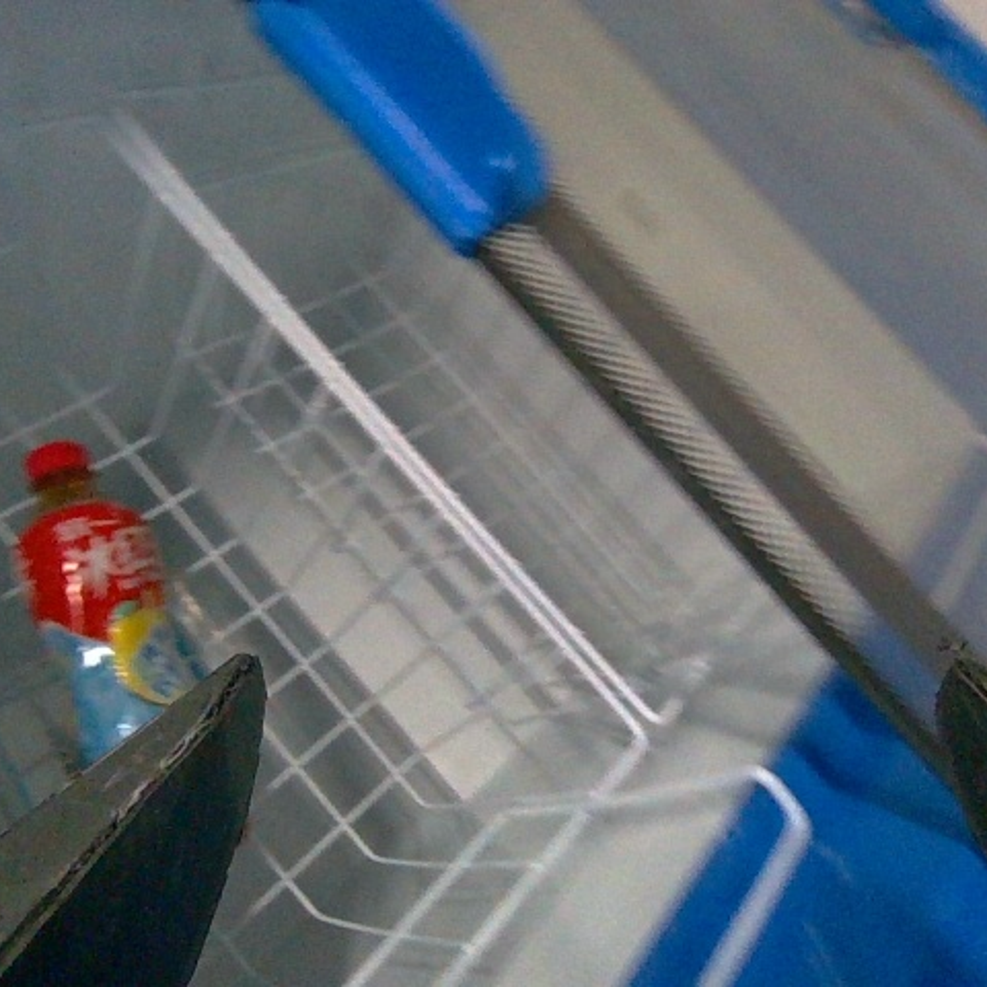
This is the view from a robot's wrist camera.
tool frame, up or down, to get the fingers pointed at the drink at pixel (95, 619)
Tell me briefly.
Move the gripper down.
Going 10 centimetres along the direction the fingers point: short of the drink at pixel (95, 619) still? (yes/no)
yes
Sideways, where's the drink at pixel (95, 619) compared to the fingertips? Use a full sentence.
The side-to-side move that centers the gripper on the drink at pixel (95, 619) is 202 millimetres left.
